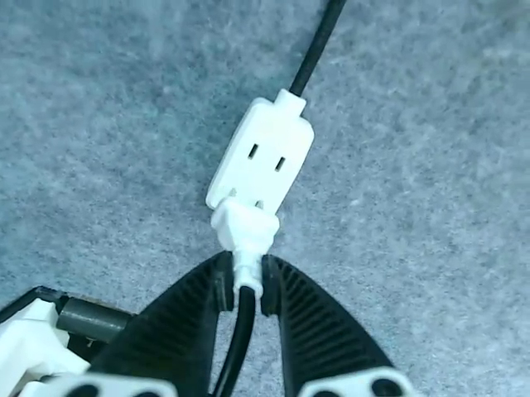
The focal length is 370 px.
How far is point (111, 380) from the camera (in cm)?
7.5
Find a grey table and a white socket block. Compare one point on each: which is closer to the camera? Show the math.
Grey table: at (431, 207), depth ≈ 18.0 cm
White socket block: at (262, 161), depth ≈ 14.8 cm
Comparison: 14.8 < 18.0
Closer: white socket block
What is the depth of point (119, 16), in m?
0.14
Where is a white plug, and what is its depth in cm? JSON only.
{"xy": [244, 228], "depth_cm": 13.5}
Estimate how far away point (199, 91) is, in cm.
15.1
